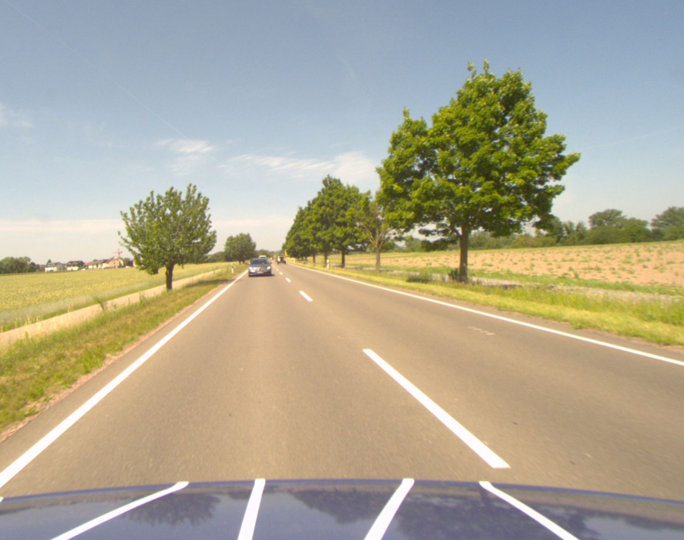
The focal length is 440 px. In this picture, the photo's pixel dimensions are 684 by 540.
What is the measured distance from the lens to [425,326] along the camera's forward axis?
10129mm

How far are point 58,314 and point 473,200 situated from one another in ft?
71.2

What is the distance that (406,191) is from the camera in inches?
831

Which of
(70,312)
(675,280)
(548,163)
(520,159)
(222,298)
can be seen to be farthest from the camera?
(675,280)

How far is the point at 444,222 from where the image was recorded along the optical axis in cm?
2324

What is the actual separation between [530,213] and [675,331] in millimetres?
9842

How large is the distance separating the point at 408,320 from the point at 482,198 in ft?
30.0

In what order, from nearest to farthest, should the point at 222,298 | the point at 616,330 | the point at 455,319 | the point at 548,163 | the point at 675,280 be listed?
the point at 616,330 < the point at 455,319 < the point at 222,298 < the point at 548,163 < the point at 675,280

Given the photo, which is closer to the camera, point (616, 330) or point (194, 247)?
point (616, 330)

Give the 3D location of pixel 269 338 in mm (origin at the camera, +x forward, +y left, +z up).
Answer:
(8650, 1506, -1361)

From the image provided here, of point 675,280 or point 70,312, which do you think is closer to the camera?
point 70,312

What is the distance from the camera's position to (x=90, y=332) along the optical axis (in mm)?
9997

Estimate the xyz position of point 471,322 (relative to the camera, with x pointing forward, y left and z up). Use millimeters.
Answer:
(10870, -2849, -1192)

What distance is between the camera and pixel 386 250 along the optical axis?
36.7 meters

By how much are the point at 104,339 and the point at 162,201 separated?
20517 mm

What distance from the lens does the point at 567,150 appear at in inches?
789

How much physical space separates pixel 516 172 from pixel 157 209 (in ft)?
67.1

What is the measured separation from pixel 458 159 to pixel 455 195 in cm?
164

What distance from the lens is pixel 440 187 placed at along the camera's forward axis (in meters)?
19.5

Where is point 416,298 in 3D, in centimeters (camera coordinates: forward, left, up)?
(1632, -244, -99)

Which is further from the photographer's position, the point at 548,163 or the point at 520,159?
the point at 520,159

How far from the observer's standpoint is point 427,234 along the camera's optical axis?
21920 millimetres

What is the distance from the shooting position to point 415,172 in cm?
2177
